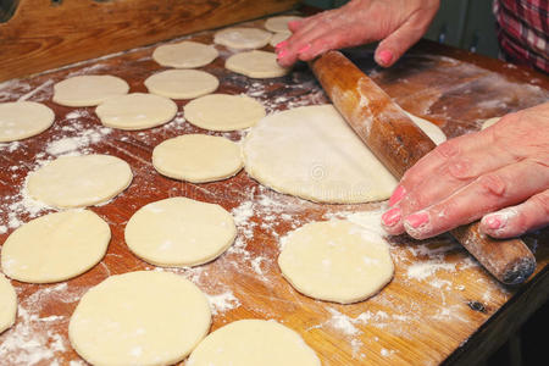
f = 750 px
spatial distance the flattened dough disc located at [336, 261] to the wooden rolling pin located at [408, 151] (centimetres) = 11.0
which nearer the flattened dough disc located at [336, 261] or the raw dough located at [315, 157] = flattened dough disc
depth reading for the wooden rolling pin located at [408, 151] (centimetres) = 58.2
